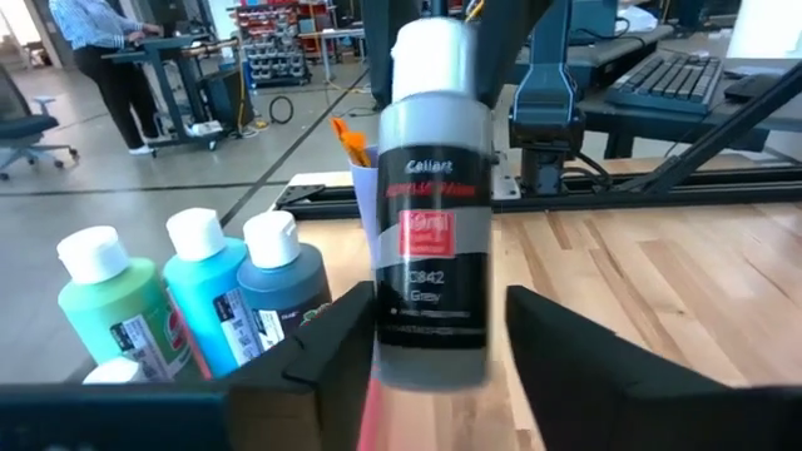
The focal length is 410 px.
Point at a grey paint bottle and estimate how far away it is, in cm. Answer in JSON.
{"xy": [435, 124], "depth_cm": 10.6}
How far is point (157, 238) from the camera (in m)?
2.393
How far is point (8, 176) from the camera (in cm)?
351.6
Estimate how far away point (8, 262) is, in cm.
227.3
